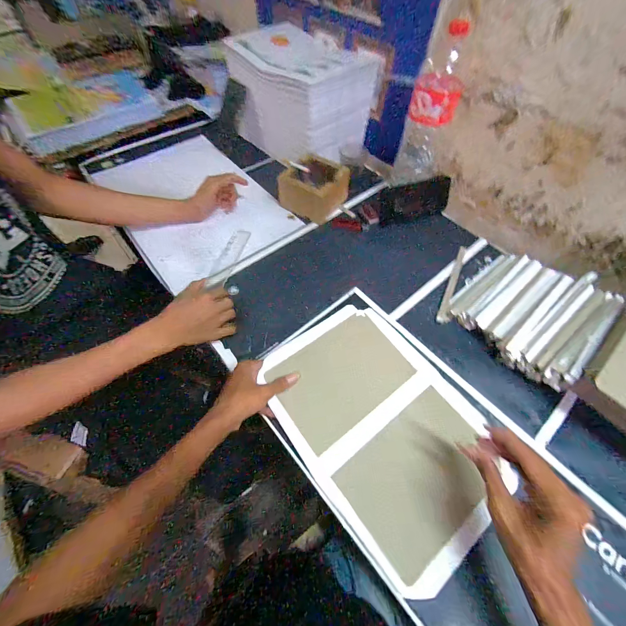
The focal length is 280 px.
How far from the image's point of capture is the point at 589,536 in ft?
1.167

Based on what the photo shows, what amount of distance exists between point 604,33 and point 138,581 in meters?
0.885

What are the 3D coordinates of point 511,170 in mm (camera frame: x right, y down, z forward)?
(407, -291, 576)

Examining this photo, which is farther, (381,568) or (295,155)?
(295,155)

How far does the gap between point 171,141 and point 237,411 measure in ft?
2.633

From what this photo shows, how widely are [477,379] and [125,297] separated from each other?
2.296ft

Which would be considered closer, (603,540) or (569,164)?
(603,540)

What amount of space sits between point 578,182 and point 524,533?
0.588 m

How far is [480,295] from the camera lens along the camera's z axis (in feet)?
1.734

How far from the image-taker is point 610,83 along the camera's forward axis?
1.392 ft

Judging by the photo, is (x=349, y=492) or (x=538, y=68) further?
(x=538, y=68)

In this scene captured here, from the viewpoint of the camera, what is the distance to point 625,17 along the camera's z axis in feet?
1.254

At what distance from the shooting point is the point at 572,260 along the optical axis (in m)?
0.594

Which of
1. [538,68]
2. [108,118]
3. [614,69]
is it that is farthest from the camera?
[108,118]

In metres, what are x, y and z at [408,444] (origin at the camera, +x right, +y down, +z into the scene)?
(0.141, 0.193, 0.414)

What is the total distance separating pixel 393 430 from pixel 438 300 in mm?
257

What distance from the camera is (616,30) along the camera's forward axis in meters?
0.393

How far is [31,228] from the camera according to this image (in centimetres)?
45.3

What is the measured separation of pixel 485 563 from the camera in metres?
0.339

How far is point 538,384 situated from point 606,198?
0.368 metres

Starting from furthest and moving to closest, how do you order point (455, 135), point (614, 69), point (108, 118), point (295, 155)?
point (108, 118)
point (295, 155)
point (455, 135)
point (614, 69)

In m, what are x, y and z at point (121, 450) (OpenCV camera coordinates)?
(-0.198, 0.142, 0.290)

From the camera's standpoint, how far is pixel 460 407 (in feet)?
1.445
